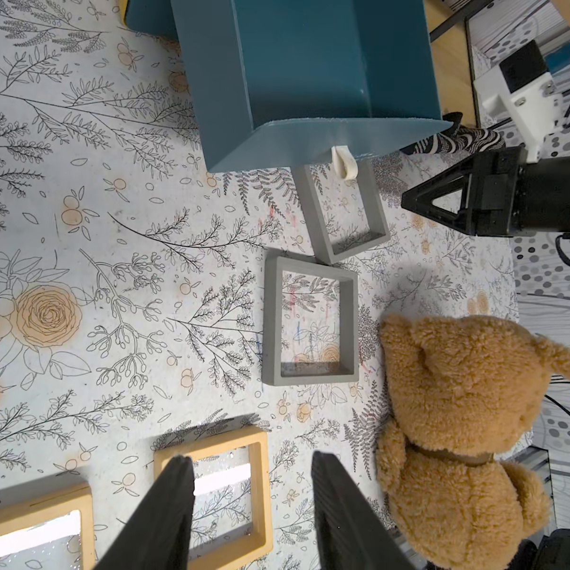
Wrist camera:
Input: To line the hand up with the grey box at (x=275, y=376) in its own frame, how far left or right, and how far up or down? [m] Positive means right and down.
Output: 0.025, 0.108
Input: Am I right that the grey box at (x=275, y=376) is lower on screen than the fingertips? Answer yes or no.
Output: no
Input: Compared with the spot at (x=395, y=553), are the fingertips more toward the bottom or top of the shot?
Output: top
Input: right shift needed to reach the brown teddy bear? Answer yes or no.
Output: yes
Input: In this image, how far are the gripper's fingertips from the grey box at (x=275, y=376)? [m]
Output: 0.193
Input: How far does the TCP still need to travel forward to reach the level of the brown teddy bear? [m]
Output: 0.181
